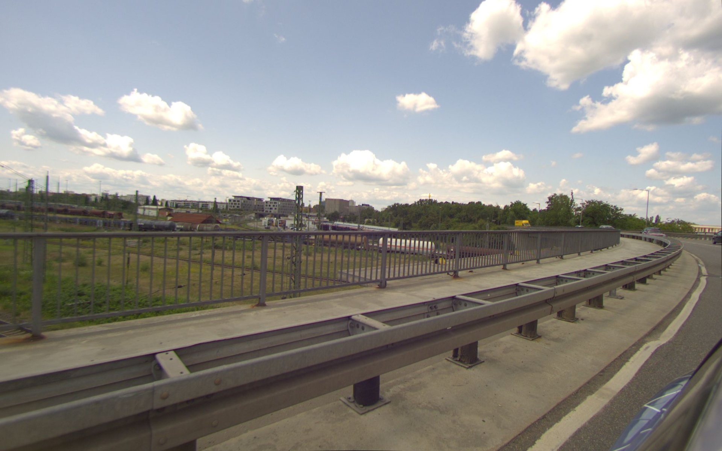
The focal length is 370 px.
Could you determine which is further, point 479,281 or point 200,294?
point 200,294

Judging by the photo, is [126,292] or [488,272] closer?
[488,272]

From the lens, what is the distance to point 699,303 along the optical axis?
7.23 meters

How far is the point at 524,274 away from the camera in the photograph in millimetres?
8877

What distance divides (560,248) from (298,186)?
57.9ft

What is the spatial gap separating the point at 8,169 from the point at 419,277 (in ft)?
41.8

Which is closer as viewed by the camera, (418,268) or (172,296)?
(418,268)

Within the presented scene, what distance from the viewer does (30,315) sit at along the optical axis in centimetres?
3043

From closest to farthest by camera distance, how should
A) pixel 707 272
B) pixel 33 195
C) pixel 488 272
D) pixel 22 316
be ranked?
pixel 488 272 → pixel 707 272 → pixel 22 316 → pixel 33 195

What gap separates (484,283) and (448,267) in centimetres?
179

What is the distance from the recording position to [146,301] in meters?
32.2

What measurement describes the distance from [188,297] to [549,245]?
3107cm

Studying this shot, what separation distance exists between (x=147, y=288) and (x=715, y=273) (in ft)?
131

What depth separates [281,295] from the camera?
41.2 m

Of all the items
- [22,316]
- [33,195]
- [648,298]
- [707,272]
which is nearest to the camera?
[648,298]

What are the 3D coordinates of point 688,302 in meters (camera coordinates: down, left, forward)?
(1.53, -6.49, 7.29)

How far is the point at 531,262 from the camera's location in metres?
11.4

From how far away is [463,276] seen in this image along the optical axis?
818 centimetres

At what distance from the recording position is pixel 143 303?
31663 millimetres

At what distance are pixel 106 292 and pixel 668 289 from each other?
39.6 metres

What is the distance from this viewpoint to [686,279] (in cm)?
1020

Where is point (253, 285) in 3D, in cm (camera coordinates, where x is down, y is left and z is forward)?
(756, 1250, 4539)

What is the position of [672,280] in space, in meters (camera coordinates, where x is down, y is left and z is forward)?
(1.48, -8.11, 9.57)
